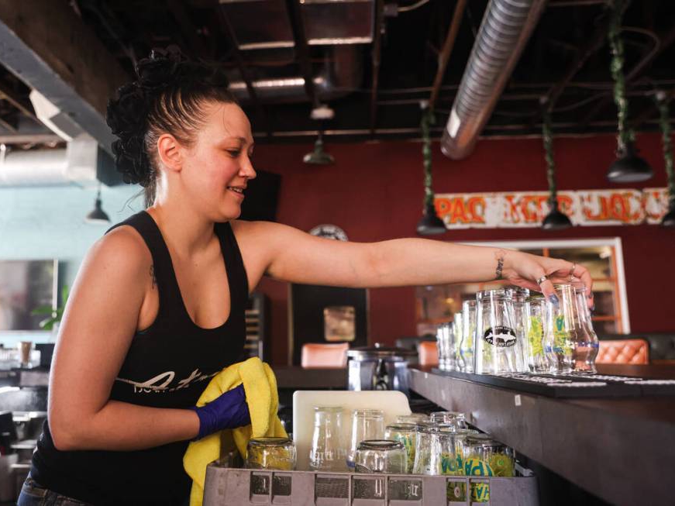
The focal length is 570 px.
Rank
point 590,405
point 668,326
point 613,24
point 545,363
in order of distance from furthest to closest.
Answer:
1. point 668,326
2. point 613,24
3. point 545,363
4. point 590,405

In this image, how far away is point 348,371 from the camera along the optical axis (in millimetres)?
2087

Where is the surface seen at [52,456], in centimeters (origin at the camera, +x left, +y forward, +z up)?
(50, 99, -36)

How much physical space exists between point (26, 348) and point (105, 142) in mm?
2948

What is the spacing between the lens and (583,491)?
1325 millimetres

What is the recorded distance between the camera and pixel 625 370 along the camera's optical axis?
1.35 metres

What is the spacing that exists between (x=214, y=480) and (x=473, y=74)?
400 centimetres

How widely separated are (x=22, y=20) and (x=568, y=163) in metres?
5.82

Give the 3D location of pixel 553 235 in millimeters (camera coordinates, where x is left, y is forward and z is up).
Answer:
(-2511, 6741, 207)

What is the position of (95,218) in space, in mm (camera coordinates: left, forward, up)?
(2650, 6236, 382)

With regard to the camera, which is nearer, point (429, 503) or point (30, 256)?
point (429, 503)

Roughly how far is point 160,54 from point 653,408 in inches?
42.1

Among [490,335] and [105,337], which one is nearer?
[105,337]

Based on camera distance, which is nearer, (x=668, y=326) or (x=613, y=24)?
(x=613, y=24)

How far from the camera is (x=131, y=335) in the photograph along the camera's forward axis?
936 mm

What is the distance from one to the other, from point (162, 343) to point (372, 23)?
3.52 meters

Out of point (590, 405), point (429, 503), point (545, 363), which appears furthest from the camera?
point (545, 363)

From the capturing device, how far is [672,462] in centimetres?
46

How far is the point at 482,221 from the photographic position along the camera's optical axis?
681 cm

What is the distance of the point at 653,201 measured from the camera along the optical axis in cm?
671

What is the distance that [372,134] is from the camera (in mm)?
6910

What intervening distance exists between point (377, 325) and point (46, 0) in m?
4.51

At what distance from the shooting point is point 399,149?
7071mm
